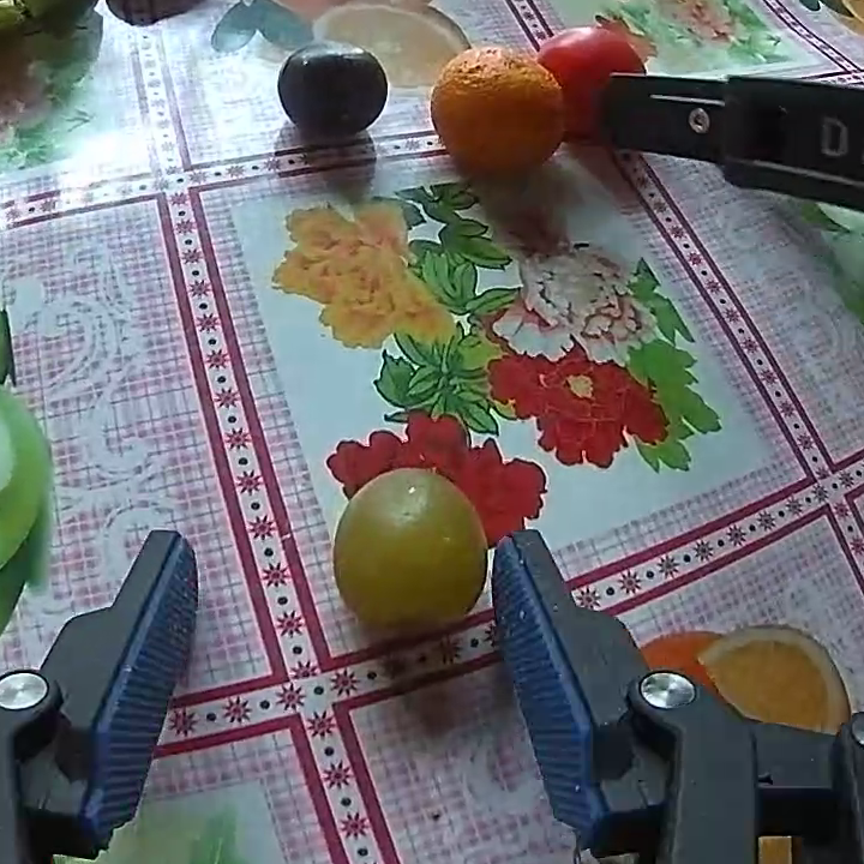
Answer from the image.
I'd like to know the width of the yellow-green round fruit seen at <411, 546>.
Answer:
2.5 cm
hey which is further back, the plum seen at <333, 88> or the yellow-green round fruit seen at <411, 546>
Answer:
the plum
